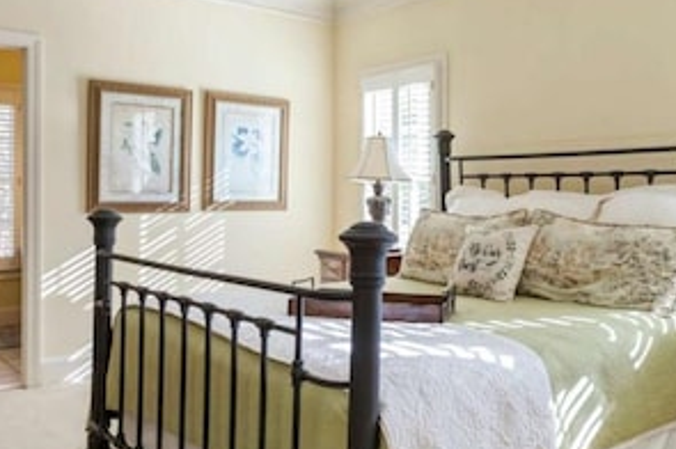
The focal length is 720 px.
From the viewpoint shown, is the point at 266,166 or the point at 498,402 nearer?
the point at 498,402

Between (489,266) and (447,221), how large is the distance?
0.60 metres

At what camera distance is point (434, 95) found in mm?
4794

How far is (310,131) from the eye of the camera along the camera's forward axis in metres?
5.67

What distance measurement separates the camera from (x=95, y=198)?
473 cm

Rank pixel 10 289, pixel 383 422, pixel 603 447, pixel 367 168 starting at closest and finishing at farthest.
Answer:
pixel 383 422
pixel 603 447
pixel 367 168
pixel 10 289

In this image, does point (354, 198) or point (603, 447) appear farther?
point (354, 198)

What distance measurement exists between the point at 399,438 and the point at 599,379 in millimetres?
897

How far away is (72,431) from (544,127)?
297 cm

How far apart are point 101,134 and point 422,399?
3471mm

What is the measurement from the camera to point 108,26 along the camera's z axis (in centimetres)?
477

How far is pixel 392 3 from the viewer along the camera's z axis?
201 inches

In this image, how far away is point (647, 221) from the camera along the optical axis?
119 inches

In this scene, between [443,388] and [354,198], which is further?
[354,198]

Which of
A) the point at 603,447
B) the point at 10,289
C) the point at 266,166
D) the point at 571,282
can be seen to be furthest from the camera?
the point at 10,289

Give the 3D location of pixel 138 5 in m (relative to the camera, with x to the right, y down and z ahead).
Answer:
(-1.28, -1.44, 4.86)

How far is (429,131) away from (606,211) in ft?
5.98

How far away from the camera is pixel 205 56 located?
513 cm

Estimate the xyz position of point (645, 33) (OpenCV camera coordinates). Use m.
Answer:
(1.59, -0.99, 3.50)

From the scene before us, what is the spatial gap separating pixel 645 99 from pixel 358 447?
2620mm

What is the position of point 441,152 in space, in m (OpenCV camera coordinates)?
(0.68, -0.47, 4.54)

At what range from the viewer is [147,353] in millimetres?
2948

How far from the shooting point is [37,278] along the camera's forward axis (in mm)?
4578
